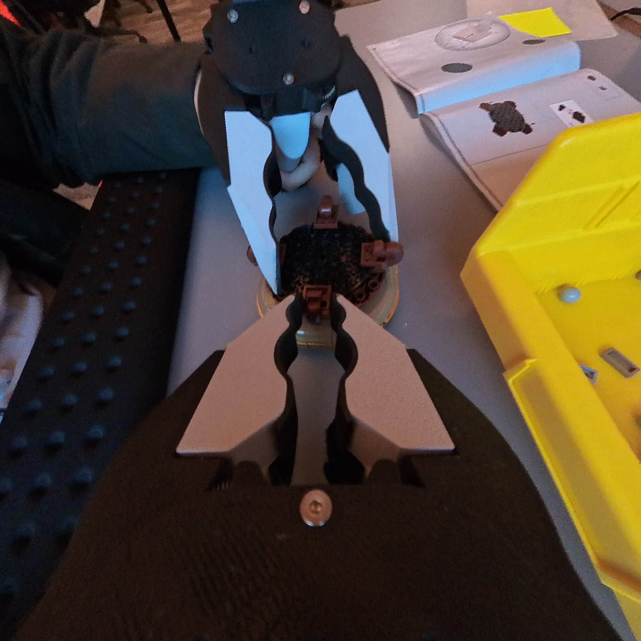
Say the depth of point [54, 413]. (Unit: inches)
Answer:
about 6.4 inches
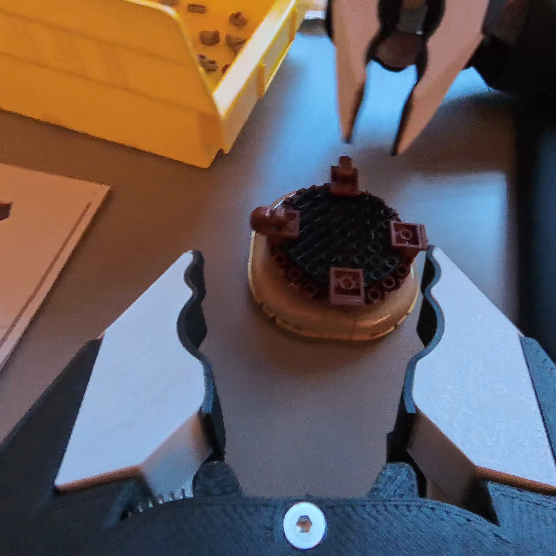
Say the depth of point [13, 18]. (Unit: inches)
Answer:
about 7.4 inches
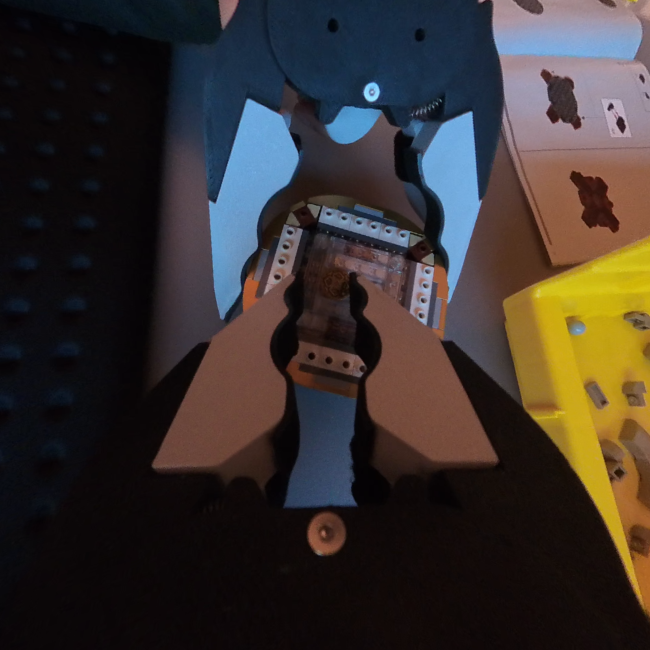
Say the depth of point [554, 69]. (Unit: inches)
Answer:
about 10.5 inches
